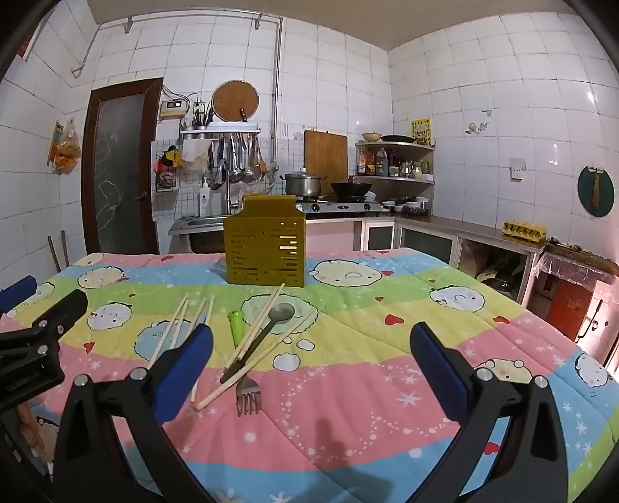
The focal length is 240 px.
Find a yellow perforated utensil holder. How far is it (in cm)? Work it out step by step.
Position in the image: (265, 236)
Edges: (224, 239), (305, 241)
Apparent size = √((305 - 224)² + (241 - 239)²) = 81 px
True size ≈ 15.1 cm
Depth = focal length · true size / apparent size = 240 · 15.1 / 81 = 44.7 cm
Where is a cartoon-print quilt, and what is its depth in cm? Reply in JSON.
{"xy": [351, 423], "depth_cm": 15.6}
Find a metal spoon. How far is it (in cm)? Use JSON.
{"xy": [280, 313], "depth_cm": 33.0}
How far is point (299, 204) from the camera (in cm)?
142.8
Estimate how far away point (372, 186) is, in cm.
220.9
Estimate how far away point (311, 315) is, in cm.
33.4
